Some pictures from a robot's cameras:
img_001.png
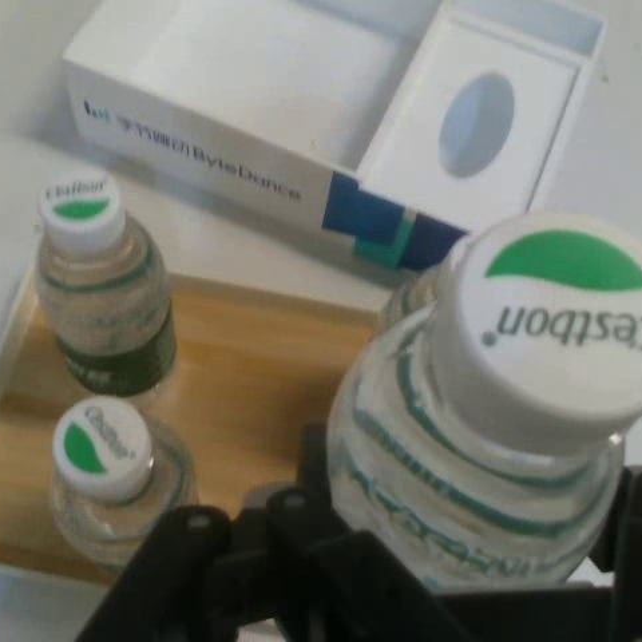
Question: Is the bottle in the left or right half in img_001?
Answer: left

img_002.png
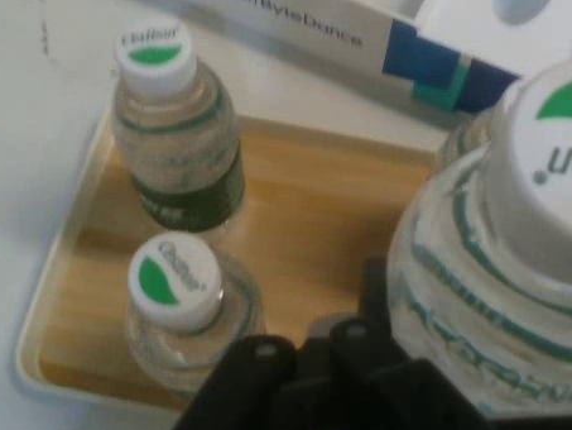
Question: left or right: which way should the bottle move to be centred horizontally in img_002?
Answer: right

